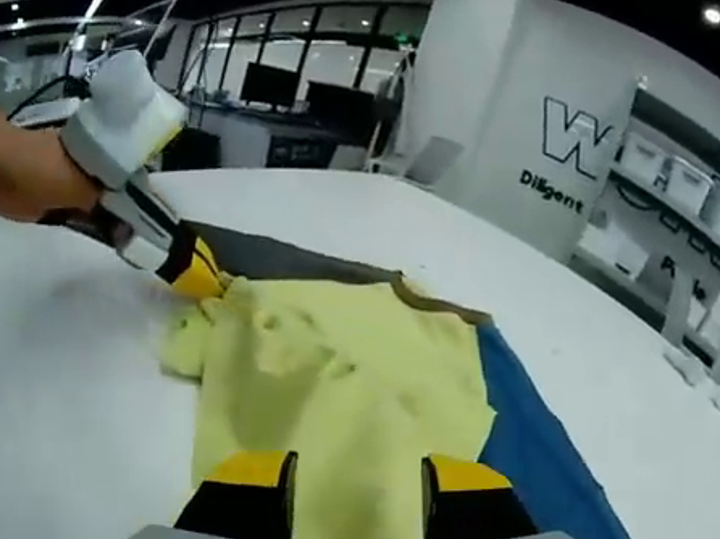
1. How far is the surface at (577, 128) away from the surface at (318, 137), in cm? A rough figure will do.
Approximately 191 cm.
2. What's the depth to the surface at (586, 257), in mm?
Approximately 1644 mm.
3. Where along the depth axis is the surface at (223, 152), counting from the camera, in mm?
Approximately 2312 mm.
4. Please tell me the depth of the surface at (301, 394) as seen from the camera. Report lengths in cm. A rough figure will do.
Approximately 16 cm.
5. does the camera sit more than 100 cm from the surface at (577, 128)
Yes.
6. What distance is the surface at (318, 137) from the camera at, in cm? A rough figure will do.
Approximately 232 cm.
